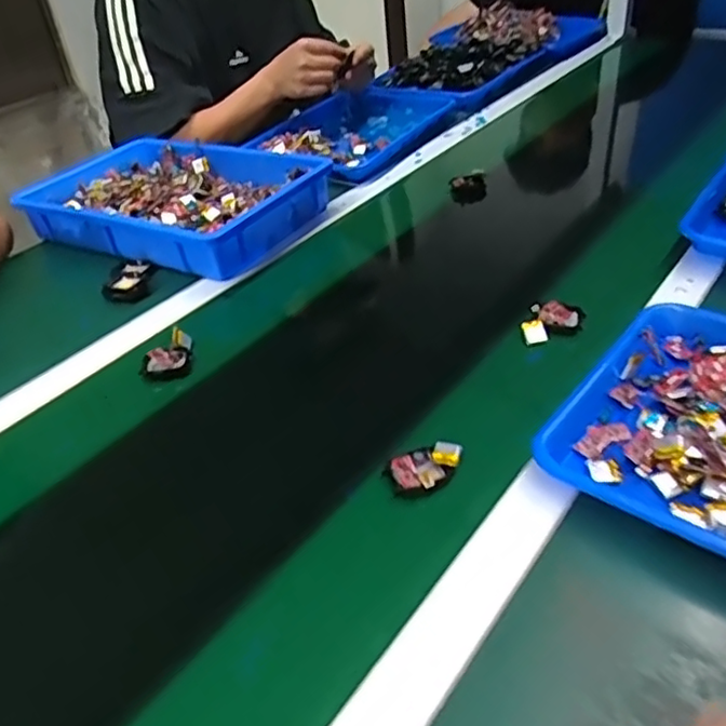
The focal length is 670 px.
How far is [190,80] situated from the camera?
1076 mm

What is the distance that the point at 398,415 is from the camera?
136.5 centimetres

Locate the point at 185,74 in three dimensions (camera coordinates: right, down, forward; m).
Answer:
(-0.283, -0.460, 1.070)

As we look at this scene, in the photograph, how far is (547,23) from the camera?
147.7cm

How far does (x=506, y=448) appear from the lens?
0.562 meters

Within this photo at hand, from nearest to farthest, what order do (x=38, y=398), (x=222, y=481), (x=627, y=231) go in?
(x=38, y=398) → (x=627, y=231) → (x=222, y=481)

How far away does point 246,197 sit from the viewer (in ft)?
2.929

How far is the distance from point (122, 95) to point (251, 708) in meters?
0.970

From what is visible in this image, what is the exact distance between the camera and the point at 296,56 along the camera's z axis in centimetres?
102.1

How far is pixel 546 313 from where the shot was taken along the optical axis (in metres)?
0.642

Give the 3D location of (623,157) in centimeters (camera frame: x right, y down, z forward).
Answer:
(62.1, -49.0, 160.0)

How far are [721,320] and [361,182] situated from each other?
54.6cm

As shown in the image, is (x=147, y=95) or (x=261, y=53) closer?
(x=147, y=95)

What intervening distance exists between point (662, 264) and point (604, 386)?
0.237 metres

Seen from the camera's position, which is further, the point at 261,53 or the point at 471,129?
the point at 261,53

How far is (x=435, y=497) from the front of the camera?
0.488 m

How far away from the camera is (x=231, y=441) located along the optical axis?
1.247m

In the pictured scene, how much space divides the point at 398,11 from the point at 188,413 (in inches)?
58.63

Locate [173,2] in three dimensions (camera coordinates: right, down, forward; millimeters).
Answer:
(-288, -547, 1022)

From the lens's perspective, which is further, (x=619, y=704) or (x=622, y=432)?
(x=622, y=432)

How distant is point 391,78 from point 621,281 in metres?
0.705

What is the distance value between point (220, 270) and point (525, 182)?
4.161 feet

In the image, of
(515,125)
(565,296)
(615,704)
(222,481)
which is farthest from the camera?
(515,125)
